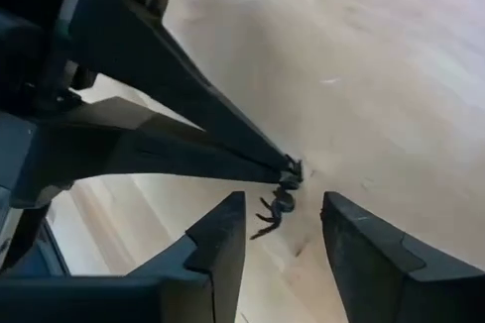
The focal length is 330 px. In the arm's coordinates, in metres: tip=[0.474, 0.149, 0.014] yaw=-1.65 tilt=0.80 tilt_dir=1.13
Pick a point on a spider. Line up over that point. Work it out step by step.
Spider: at (277, 203)
Spot straight below the gripper: (313, 206)
Gap right in the picture ≈ -0.016 m
Gap up in the picture ≈ -0.001 m
Picture right, in the arm's axes = (cos(yaw), sin(yaw)) = (cos(-1.65), sin(-1.65)) = (-0.079, -0.997)
Picture up, in the arm's axes = (-sin(yaw), cos(yaw)) = (0.997, -0.079)
Move = gap right × picture right + gap up × picture up = -0.016 × (-0.079, -0.997) + (-0.001) × (0.997, -0.079) = (0.000, 0.016) m
New position = tip + move = (0.474, 0.149) + (0.000, 0.016) = (0.474, 0.165) m
Distance to move = √(0.000² + 0.016²) = 0.016 m
Lined up to begin with (within 0.02 m)? 0.016 < 0.02, so yes
